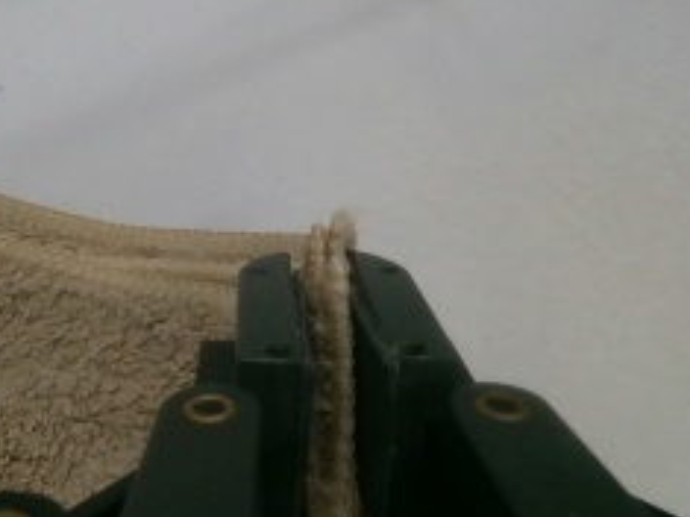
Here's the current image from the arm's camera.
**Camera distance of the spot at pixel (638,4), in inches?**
10.6

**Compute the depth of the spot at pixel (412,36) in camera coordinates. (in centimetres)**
22.9

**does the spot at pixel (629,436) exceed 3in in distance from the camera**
Yes.

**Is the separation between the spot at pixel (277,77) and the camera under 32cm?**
Yes.

